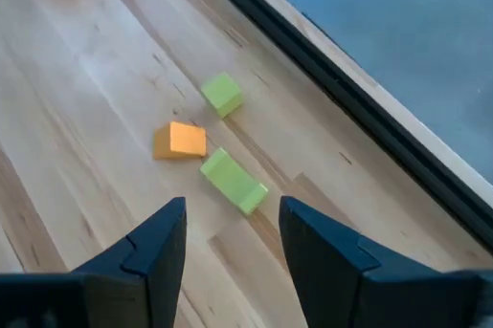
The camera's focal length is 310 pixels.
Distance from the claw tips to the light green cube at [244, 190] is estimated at 0.18 metres.
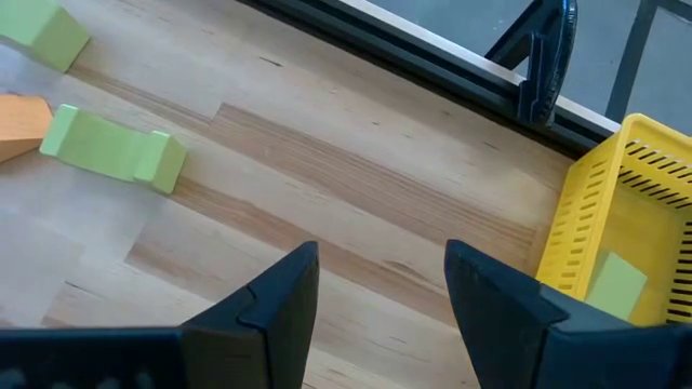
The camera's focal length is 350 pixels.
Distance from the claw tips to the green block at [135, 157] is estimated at 0.17 metres.
